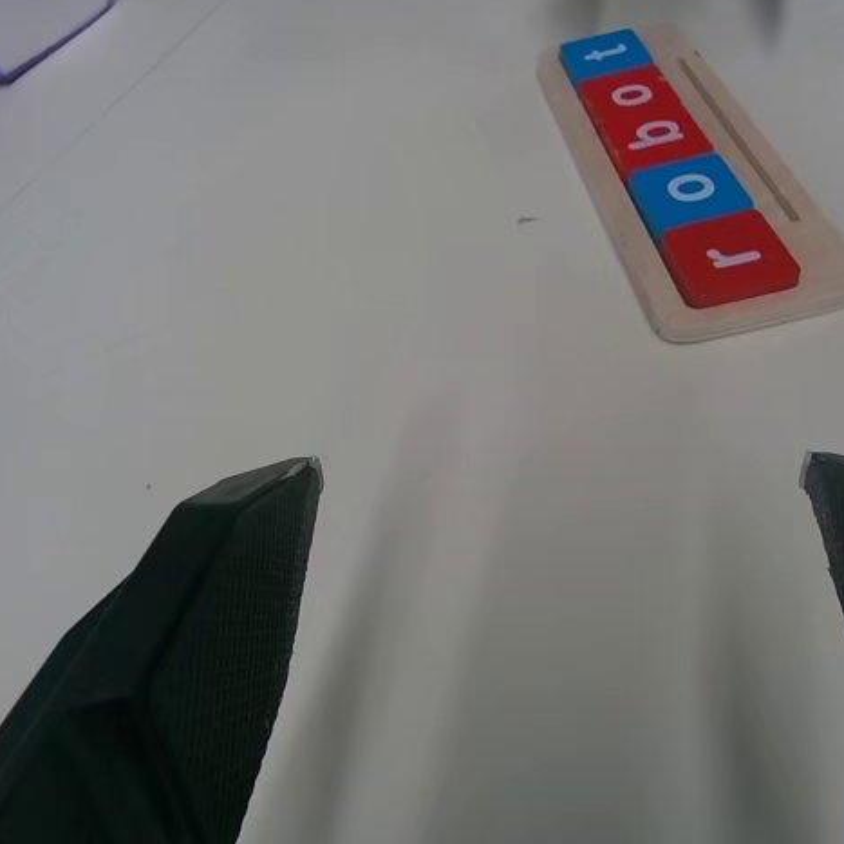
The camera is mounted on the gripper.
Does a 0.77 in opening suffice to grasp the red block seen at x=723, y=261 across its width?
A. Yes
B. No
B. No
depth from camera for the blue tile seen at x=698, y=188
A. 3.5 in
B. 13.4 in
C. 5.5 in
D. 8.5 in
D. 8.5 in
